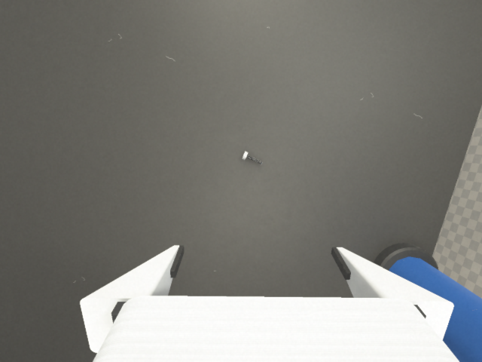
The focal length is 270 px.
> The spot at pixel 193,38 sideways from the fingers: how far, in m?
It comes to 0.072 m left.
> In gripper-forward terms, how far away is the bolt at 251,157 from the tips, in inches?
That'd be 9.4 in.
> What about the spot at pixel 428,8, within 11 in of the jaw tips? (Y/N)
N
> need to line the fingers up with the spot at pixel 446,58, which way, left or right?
Right!
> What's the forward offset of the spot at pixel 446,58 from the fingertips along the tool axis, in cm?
27.3 cm from the fingertips.
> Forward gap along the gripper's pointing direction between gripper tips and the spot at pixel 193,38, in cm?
The spot at pixel 193,38: 27.7 cm.
